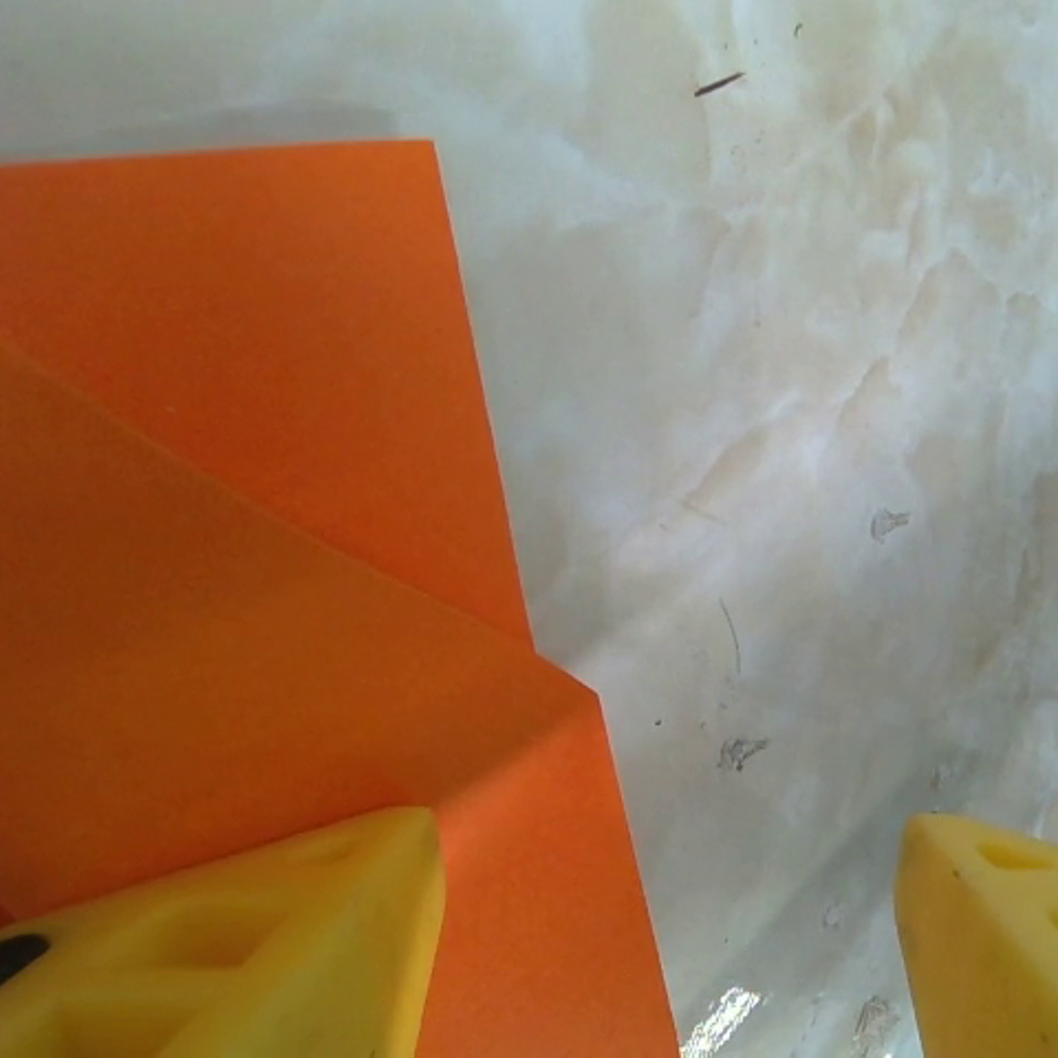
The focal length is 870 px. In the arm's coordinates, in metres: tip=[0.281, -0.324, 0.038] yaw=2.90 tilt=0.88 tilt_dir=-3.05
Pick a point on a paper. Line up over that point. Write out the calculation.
Paper: pixel (214, 552)
Spot straight below the gripper: (550, 795)
Error right in the picture ~ -0.036 m
Error up in the picture ~ 0.036 m
Picture right, in the arm's axes = (cos(yaw), sin(yaw)) = (cos(2.90), sin(2.90)) = (-0.971, 0.239)
Picture up, in the arm's axes = (-sin(yaw), cos(yaw)) = (-0.239, -0.971)
Move = error right * picture right + error up * picture up = -0.036 * (-0.971, 0.239) + 0.036 * (-0.239, -0.971) = (0.026, -0.044) m
New position = tip + move = (0.281, -0.324) + (0.026, -0.044) = (0.307, -0.368) m
Distance to move = sqrt(0.026**2 + (-0.044)**2) = 0.051 m
Lined up before moving (within 0.02 m)? 0.051 >= 0.02, so no
